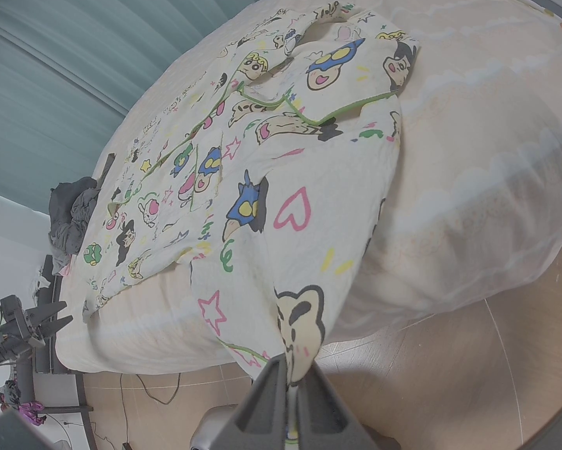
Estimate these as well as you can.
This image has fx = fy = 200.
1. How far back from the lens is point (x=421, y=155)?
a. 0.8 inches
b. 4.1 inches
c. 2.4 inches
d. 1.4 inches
b. 4.1 inches
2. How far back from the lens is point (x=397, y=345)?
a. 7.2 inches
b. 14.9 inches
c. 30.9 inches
b. 14.9 inches
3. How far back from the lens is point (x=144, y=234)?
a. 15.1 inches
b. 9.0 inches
b. 9.0 inches
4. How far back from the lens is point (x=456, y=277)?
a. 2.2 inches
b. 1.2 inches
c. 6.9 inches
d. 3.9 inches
d. 3.9 inches
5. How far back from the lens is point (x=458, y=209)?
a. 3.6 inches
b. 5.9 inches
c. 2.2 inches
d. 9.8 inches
a. 3.6 inches
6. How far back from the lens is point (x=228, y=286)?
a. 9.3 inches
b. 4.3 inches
b. 4.3 inches
